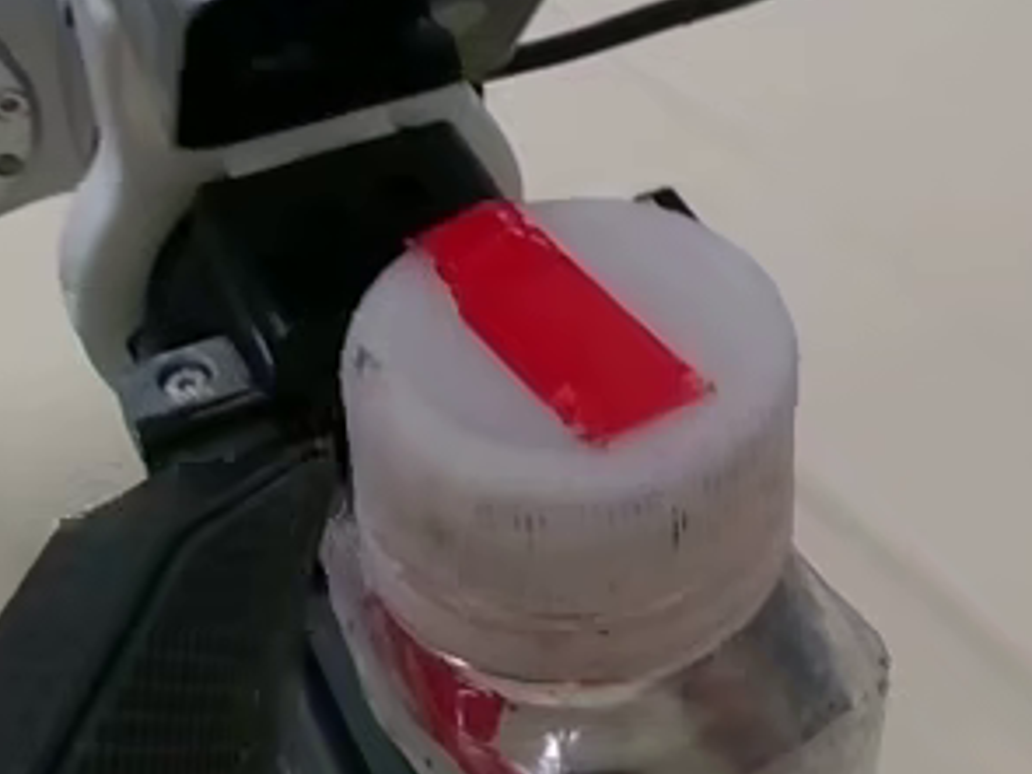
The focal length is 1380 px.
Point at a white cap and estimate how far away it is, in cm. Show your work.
Position in the image: (547, 558)
Edges: (351, 441), (792, 441)
Apparent span = 792 - 351 = 441 px
Real span ≈ 3.8 cm
Depth = focal length * real span / apparent span = 1380 * 3.8 / 441 = 11.9 cm
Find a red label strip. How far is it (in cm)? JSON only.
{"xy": [568, 341], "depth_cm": 11.8}
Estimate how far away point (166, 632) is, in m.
0.073
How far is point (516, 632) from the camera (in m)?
0.119
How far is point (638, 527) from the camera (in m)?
0.111
